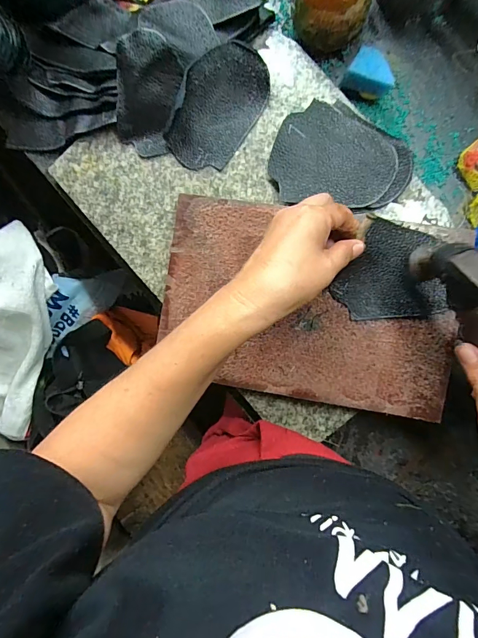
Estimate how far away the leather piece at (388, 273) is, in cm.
35.1
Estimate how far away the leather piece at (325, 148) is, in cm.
36.6
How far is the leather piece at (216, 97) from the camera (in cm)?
37.7
